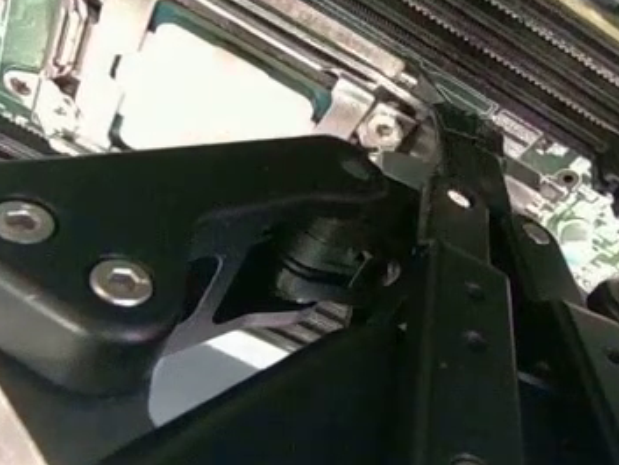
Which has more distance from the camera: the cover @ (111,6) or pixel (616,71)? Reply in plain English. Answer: Between pixel (616,71) and the cover @ (111,6), the more distant from the lens is the cover @ (111,6).
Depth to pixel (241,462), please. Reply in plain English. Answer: The camera is separated from pixel (241,462) by 2.6 inches.
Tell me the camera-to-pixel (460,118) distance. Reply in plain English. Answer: Pixel (460,118) appears at a camera distance of 5.7 inches.
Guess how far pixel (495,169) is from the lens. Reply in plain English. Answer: Pixel (495,169) sits 5.4 inches from the camera.
